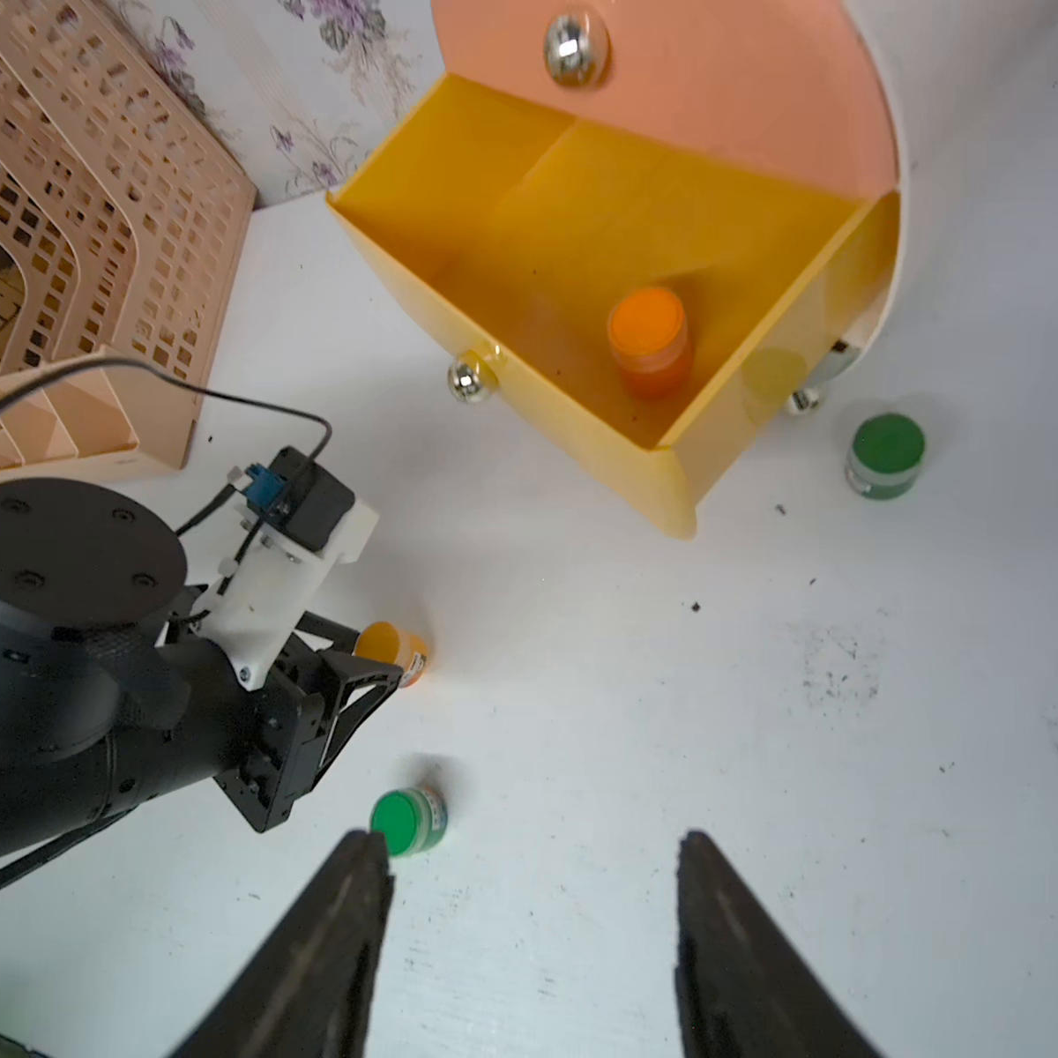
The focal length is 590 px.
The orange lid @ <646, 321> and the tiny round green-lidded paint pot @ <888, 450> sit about 0.144 m from each other.
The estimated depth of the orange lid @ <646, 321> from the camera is 0.251 m.
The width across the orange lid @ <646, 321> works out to 0.032 m.
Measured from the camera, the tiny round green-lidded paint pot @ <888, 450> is 0.295 m away.
